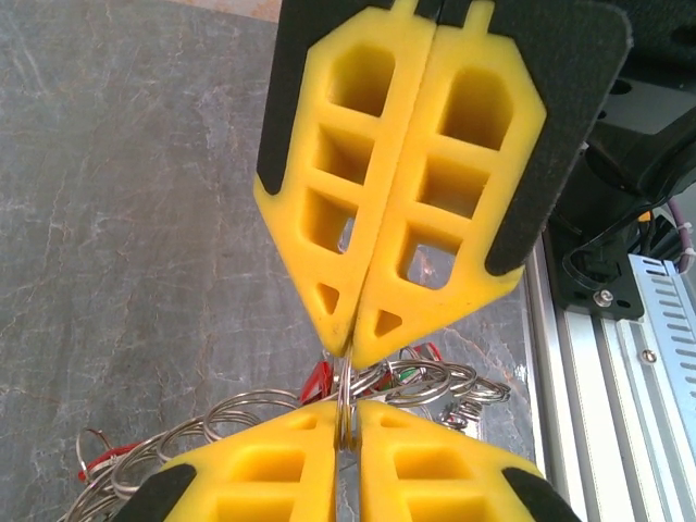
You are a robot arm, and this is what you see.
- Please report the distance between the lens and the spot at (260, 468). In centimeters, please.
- I'd say 7.3 cm.
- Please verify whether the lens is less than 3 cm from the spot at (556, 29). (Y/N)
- N
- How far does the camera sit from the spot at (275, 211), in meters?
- Close to 0.080 m.
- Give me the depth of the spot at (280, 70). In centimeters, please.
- The camera is 7.2 cm from the spot at (280, 70).
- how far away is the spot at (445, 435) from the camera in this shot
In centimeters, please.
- Roughly 7.4 cm.
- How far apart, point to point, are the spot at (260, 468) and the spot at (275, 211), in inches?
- approx 1.8 in
